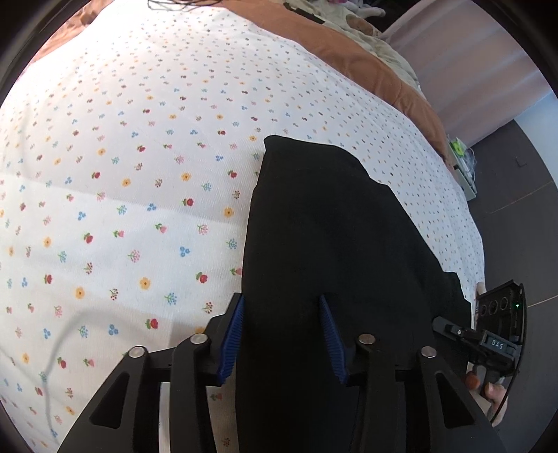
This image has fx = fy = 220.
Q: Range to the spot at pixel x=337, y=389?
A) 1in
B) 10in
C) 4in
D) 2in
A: C)
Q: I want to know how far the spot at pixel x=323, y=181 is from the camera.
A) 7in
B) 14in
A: A)
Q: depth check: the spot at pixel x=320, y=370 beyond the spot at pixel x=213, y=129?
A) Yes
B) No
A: B)
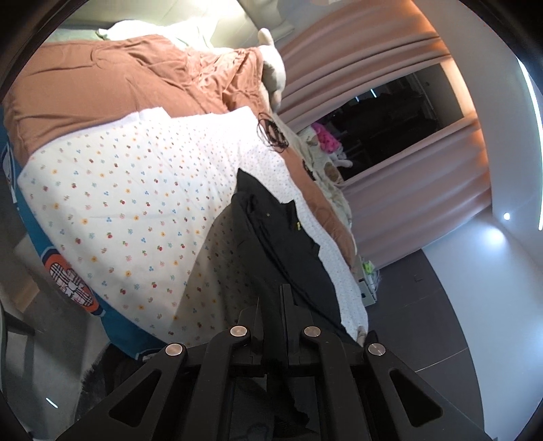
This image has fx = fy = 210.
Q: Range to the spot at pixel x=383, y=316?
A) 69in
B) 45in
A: A)
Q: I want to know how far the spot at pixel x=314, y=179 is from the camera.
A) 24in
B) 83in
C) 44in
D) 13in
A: C)
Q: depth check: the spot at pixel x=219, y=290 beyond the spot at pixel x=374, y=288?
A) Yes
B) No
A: B)
